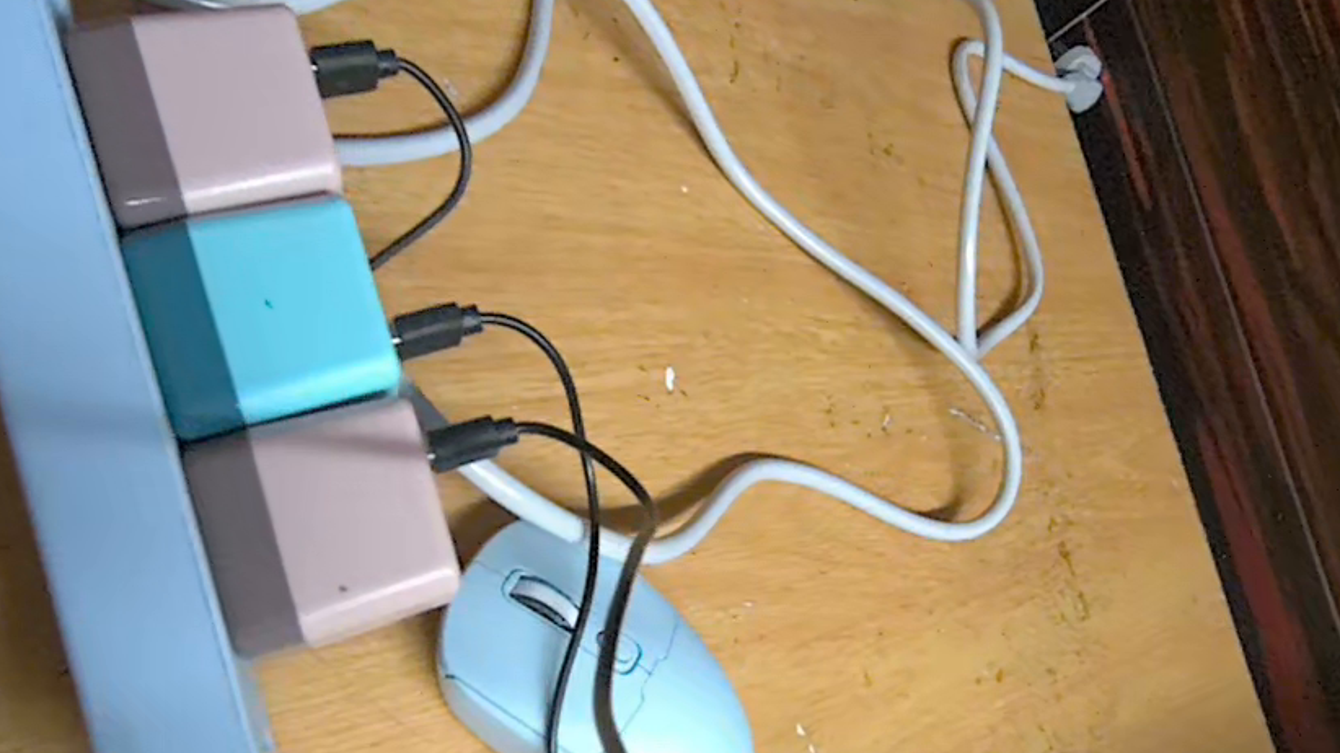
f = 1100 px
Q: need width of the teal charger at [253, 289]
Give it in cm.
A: 4.4 centimetres, roughly.
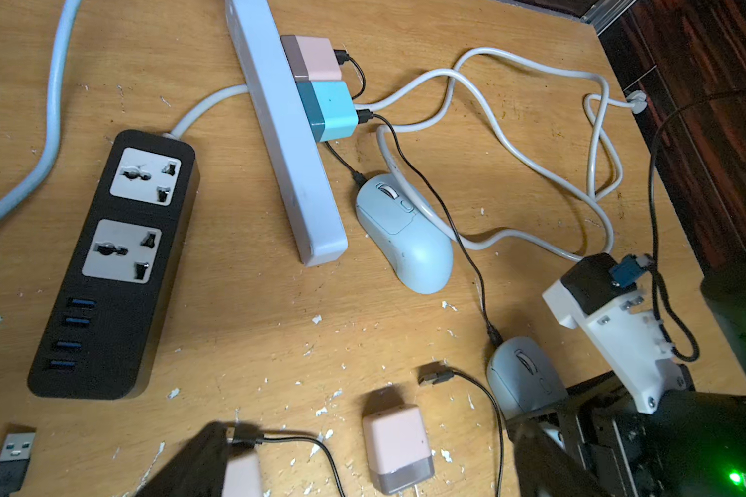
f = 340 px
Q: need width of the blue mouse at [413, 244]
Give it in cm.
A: 4.4 centimetres, roughly.
